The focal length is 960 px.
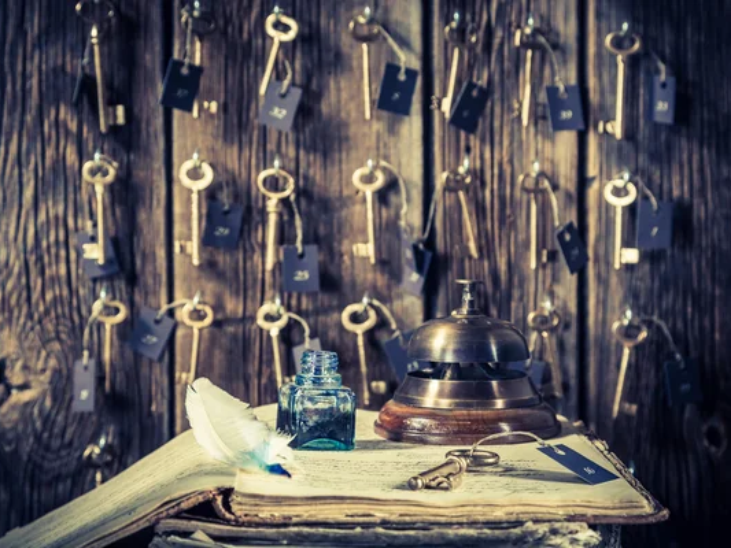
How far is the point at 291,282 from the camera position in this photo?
215 cm

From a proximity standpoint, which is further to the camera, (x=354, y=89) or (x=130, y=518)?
(x=354, y=89)

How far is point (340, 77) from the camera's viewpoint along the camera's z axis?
7.17 feet

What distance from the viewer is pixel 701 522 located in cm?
221

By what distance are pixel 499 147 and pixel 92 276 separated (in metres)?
0.97

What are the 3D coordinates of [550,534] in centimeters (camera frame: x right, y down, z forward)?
(25, 36, 131)

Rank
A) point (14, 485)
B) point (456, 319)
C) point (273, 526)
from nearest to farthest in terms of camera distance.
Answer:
point (273, 526), point (456, 319), point (14, 485)

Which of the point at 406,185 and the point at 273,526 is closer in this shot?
the point at 273,526

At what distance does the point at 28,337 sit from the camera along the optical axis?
2146 mm

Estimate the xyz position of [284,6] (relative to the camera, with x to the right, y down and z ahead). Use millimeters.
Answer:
(-183, -606, 2172)

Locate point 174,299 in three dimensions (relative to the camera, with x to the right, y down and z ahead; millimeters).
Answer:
(-432, 58, 2176)

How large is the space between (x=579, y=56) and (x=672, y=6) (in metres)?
0.24

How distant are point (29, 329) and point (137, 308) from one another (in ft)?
0.80

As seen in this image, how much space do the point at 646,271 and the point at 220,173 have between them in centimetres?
100

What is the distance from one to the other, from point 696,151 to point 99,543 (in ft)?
5.08

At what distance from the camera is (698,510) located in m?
2.21

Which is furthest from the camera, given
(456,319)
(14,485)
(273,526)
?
(14,485)

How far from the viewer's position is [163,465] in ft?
5.49

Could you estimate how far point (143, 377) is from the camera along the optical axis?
2176mm

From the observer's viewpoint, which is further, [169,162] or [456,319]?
[169,162]

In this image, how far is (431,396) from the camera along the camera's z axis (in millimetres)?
1726

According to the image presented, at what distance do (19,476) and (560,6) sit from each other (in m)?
1.62

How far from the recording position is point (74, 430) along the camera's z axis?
2153 millimetres
